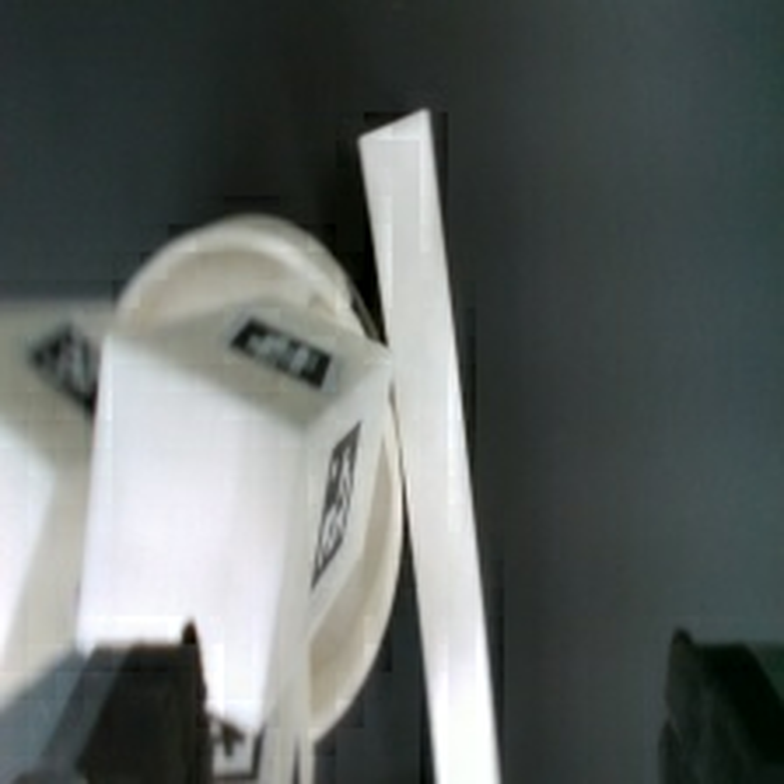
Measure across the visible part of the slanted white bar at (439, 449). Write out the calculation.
Real span ≈ 1.9 cm
Edge pixels: (404, 454), (463, 447)
Apparent span = sqrt((463 - 404)^2 + (454 - 447)^2) = 59 px
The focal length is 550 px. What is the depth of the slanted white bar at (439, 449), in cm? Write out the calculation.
Distance from the camera = focal length * real span / apparent span = 550 * 1.9 / 59 = 17.7 cm
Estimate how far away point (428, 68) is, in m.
0.189
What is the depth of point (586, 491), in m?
0.212
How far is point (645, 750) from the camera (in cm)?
22.8
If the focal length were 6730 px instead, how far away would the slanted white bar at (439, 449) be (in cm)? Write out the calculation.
Distance from the camera = focal length * real span / apparent span = 6730 * 1.9 / 59 = 216.7 cm
